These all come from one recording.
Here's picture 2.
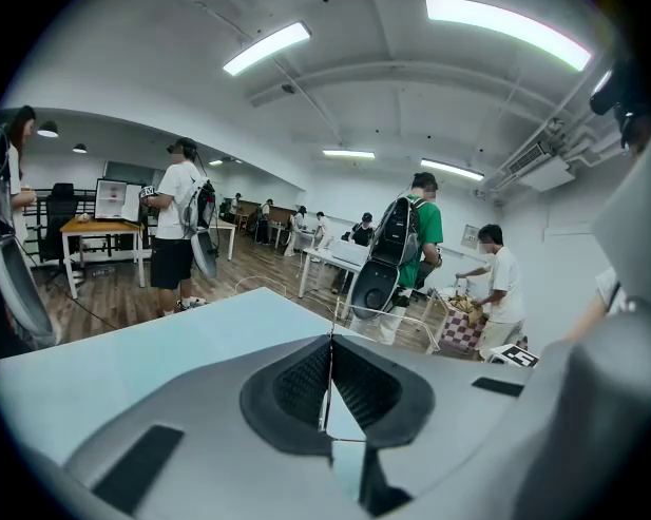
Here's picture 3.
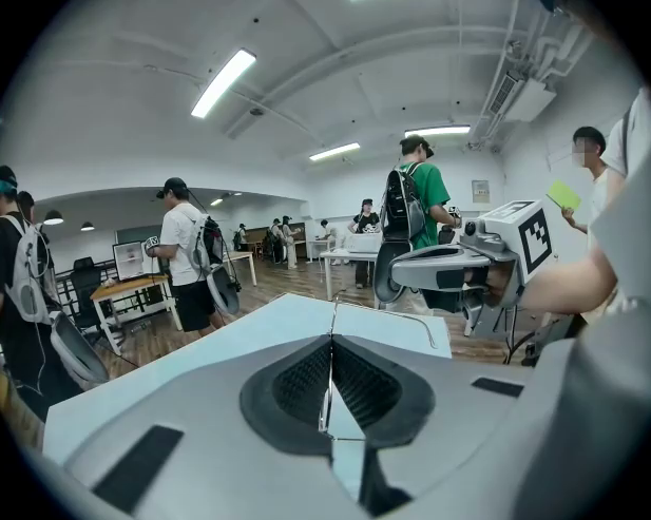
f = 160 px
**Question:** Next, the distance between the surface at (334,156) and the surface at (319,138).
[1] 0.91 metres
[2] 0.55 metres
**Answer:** 1

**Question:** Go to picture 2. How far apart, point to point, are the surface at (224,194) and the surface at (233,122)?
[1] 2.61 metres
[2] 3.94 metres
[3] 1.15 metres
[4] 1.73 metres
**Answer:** 2

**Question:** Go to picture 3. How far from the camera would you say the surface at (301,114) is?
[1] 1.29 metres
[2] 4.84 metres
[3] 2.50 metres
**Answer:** 3

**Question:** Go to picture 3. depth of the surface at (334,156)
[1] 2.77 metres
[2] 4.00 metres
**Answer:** 2

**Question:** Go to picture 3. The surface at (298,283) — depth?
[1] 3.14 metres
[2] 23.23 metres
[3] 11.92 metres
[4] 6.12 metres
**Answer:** 1

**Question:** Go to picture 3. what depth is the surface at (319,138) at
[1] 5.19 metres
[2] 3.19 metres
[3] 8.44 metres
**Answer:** 2

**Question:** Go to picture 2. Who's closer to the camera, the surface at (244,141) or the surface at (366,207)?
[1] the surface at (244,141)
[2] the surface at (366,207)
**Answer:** 1

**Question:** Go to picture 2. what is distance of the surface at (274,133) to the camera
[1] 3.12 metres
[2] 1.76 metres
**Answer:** 1

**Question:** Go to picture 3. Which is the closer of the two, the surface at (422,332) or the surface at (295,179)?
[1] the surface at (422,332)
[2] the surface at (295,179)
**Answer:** 1

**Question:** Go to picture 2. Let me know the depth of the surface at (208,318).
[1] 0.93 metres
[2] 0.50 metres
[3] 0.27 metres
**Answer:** 2

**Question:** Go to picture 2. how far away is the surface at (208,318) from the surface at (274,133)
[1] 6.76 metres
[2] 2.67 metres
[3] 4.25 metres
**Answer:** 3

